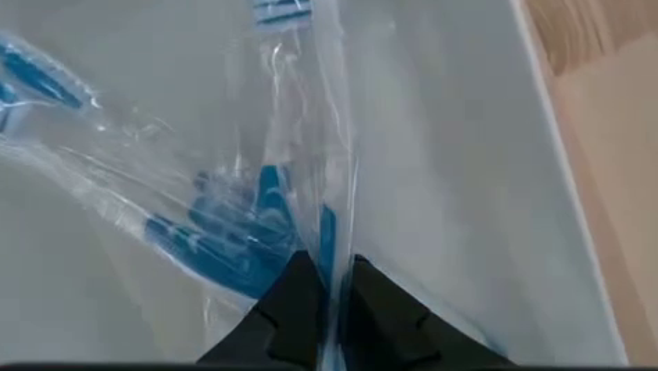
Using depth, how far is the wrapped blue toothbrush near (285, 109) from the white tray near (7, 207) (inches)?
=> 4.2 inches
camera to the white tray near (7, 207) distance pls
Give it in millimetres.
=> 150 millimetres
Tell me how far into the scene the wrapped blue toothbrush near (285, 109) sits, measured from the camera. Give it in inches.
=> 5.3 inches
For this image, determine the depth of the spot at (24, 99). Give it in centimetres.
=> 14.0 centimetres
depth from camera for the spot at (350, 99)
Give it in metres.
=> 0.136 metres
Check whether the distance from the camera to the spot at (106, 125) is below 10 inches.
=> yes
